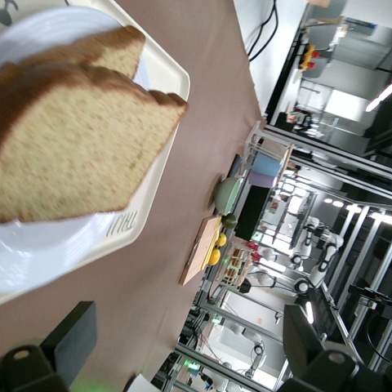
Query: From fingertips to the round white plate seen at (19,253), what's the distance? No need to be exact. Say it as you would aloud.
Result: One hundred seventy-nine millimetres
